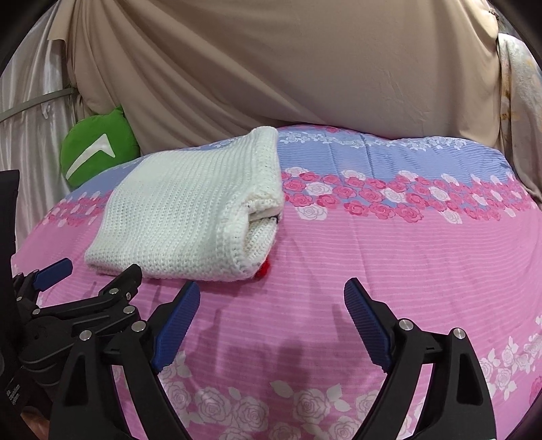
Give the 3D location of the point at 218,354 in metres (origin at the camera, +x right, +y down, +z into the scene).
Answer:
(-0.037, 0.095, 0.132)

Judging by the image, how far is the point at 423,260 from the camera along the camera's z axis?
16.8 centimetres

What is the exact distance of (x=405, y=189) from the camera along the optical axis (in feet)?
0.893

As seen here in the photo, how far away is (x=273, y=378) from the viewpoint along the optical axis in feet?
0.378

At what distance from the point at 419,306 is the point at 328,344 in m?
0.087

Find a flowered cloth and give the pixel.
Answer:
(518, 102)

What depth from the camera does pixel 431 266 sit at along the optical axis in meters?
0.159

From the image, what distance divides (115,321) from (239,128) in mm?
612

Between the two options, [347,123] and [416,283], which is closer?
[416,283]

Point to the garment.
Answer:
[190, 213]

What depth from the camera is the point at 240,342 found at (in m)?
0.139

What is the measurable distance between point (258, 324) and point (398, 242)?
16.5 centimetres

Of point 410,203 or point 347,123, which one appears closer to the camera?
point 410,203

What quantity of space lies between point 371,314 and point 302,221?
0.533 feet

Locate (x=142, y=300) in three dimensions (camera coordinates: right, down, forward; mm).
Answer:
(-124, 72, 167)

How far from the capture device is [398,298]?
0.144m

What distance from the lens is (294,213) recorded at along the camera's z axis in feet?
0.824

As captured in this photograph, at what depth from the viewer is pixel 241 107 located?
1.692 ft

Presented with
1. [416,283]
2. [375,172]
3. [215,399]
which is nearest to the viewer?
[215,399]
